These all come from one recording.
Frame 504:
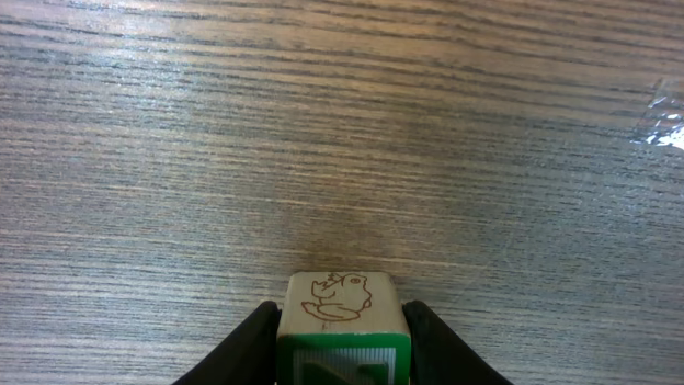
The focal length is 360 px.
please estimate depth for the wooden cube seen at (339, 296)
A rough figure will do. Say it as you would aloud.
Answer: Four inches
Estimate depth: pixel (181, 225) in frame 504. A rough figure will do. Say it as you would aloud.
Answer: Four inches
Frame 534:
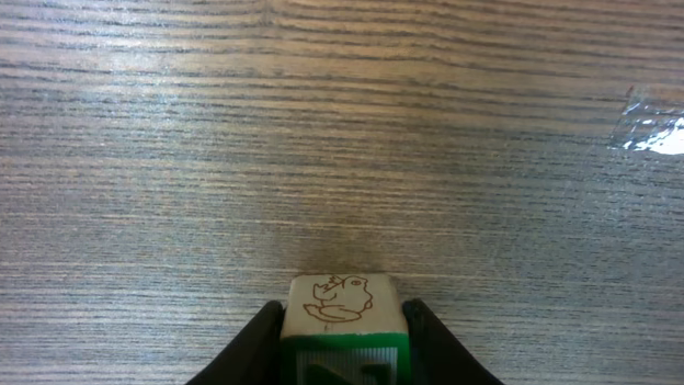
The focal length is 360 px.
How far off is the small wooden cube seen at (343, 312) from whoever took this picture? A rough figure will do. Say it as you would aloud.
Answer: Three inches
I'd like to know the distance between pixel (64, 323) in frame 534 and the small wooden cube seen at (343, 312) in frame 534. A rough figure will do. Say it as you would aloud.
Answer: Four inches
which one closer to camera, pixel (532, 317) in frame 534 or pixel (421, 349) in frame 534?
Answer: Pixel (421, 349) in frame 534
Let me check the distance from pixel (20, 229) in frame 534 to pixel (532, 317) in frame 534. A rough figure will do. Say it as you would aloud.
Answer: Six inches
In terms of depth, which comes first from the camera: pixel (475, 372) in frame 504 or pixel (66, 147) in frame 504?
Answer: Pixel (475, 372) in frame 504
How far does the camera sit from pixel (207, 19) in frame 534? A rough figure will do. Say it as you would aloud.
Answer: Four inches
